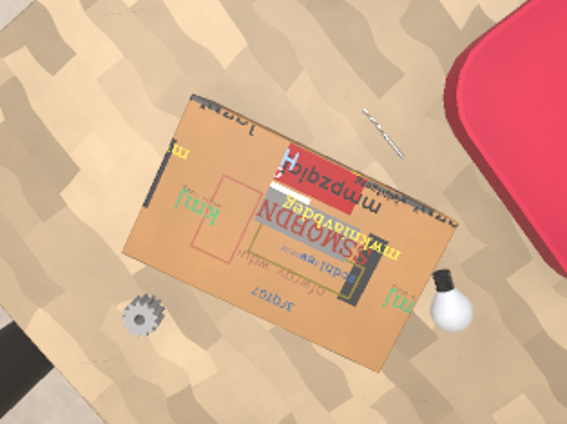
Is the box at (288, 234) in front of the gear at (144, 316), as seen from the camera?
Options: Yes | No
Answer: Yes
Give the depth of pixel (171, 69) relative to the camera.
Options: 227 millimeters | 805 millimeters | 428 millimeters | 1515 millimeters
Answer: 428 millimeters
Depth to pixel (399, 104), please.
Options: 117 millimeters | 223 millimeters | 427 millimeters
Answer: 427 millimeters
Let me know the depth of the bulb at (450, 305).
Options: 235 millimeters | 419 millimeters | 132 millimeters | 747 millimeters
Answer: 419 millimeters
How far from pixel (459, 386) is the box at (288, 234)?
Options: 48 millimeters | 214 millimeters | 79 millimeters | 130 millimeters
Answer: 214 millimeters
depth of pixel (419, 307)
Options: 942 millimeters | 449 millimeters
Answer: 449 millimeters
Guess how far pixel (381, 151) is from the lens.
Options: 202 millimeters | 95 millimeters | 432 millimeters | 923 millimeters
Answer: 432 millimeters
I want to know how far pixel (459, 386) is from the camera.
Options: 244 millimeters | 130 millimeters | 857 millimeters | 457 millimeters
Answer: 457 millimeters
